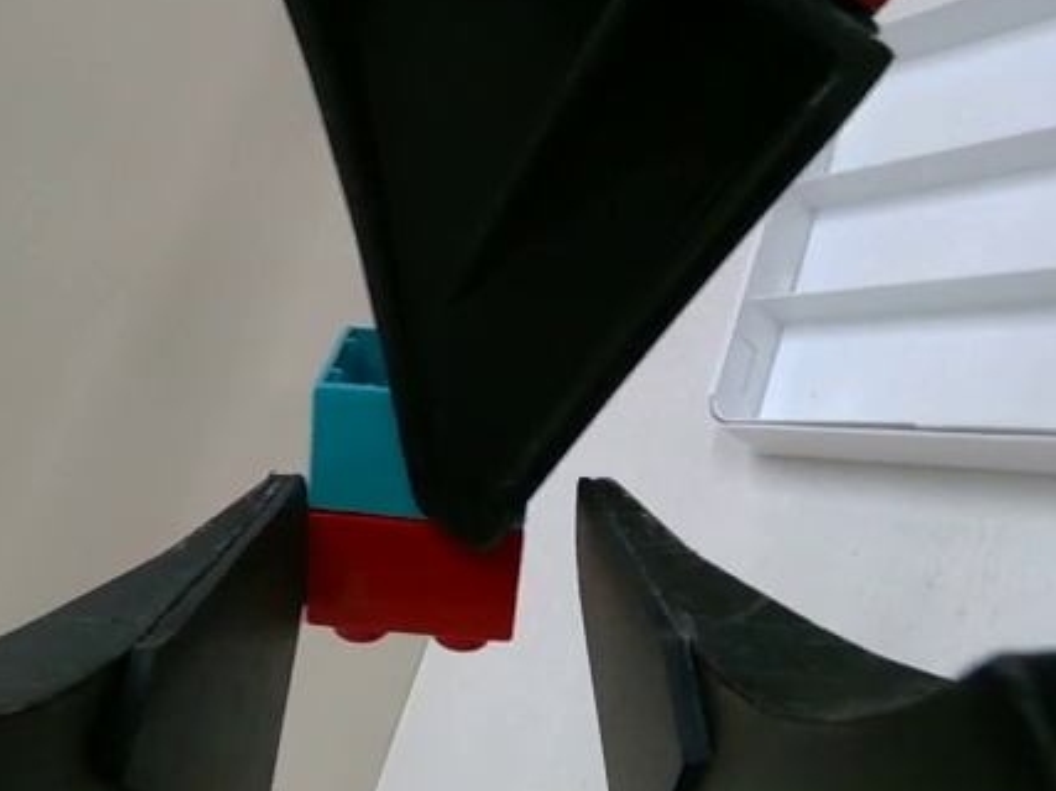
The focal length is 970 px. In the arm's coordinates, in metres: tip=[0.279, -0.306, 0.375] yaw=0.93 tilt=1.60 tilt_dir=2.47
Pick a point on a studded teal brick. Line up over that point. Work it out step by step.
Studded teal brick: at (354, 465)
Spot straight below the gripper: (436, 497)
Error right in the picture ≈ 0.004 m
Error up in the picture ≈ -0.005 m (measured parallel to the ground, though from here the point appears above the landing spot)
Picture right, in the arm's axes = (cos(yaw), sin(yaw)) = (cos(0.93), sin(0.93)) = (0.598, 0.802)
Picture up, in the arm's axes = (-sin(yaw), cos(yaw)) = (-0.802, 0.598)
Move = error right × picture right + error up × picture up = 0.004 × (0.598, 0.802) + (-0.005) × (-0.802, 0.598) = (0.006, 0.000) m
Goal = tip + move = (0.279, -0.306) + (0.006, 0.000) = (0.285, -0.306) m
Length of the move = √(0.006² + 0.000²) = 0.006 m
Already lined up (within 0.02 m)? 0.006 < 0.02, so yes
